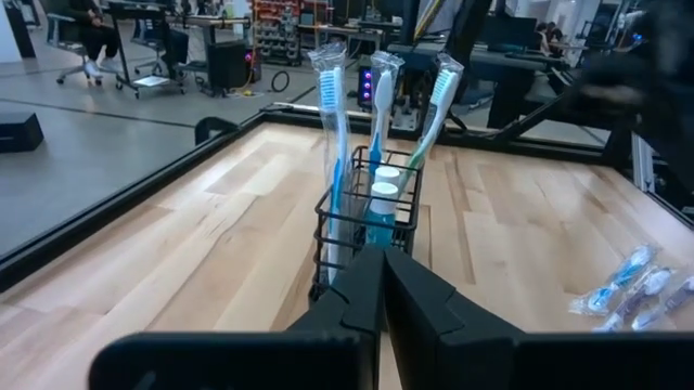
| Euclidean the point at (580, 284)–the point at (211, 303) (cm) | 38.2 |
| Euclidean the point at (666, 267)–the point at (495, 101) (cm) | 72.8 |
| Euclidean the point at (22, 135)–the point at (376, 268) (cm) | 332.1 |
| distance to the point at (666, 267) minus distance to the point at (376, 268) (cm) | 33.0 |
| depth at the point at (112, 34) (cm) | 337.2 |
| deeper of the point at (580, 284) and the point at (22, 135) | point at (22, 135) |
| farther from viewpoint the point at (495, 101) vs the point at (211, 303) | point at (495, 101) |
